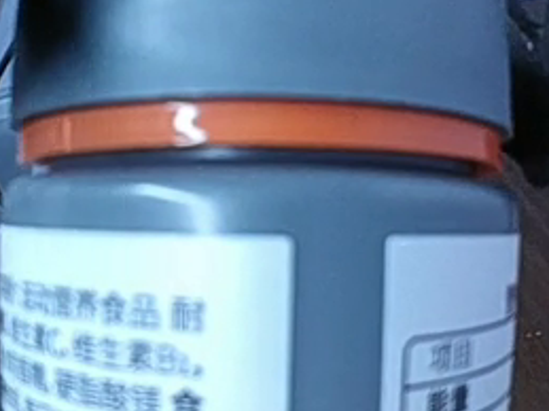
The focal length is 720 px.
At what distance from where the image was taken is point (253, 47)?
0.050 metres

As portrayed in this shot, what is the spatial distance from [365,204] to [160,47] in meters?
0.019

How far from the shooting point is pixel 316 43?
5.0cm

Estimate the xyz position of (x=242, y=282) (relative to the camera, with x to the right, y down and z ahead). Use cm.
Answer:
(-0.2, 0.5, 4.8)

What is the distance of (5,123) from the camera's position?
671mm

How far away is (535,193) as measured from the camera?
507mm

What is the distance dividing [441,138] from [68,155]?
29 mm

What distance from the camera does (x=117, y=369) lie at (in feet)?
0.164

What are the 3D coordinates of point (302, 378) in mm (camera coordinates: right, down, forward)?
(2, 12, 48)

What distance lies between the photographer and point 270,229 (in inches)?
1.88

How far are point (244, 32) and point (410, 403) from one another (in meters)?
0.029

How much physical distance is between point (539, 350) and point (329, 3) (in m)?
0.409

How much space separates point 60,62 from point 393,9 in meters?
0.027

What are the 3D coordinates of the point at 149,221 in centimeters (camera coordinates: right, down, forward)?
(-0.9, 0.1, 4.9)

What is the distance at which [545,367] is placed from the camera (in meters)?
0.404

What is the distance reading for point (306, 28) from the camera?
50mm

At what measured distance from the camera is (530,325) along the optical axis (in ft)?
1.401

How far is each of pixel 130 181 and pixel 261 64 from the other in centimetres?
1.3
